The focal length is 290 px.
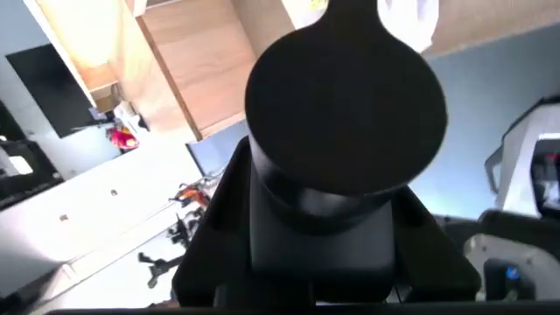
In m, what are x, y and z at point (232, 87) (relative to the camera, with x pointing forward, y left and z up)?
(0.770, 0.123, 0.187)

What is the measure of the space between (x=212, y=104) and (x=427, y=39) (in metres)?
0.510

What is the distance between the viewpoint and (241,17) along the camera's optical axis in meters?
0.780

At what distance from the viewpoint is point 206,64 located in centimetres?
73.7

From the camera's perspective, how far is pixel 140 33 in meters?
0.658

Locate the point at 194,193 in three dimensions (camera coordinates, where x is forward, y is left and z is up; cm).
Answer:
(252.6, 73.5, -32.8)

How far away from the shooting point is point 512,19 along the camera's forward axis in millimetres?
341

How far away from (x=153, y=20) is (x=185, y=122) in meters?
0.247

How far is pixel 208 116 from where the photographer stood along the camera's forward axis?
72.8 centimetres

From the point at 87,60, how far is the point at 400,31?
1.373 m

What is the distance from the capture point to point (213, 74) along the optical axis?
0.744 metres

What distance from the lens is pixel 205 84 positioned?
72.7cm

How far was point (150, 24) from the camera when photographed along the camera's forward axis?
0.657m

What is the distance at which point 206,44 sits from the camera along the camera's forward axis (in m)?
0.735

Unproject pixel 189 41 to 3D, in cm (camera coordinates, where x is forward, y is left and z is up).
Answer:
(71.4, 22.1, 28.8)
